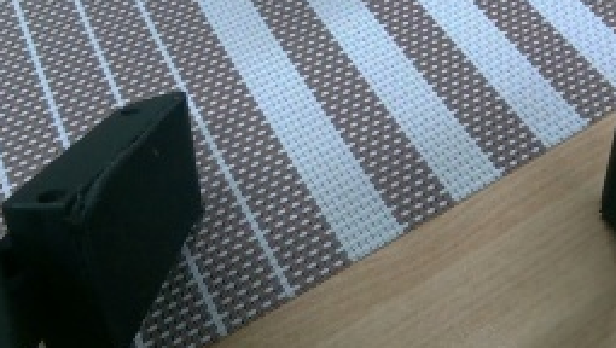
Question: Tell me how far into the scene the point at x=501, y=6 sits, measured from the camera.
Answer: about 118 mm

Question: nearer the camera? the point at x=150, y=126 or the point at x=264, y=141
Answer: the point at x=150, y=126

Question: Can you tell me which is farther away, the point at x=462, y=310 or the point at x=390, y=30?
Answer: the point at x=390, y=30

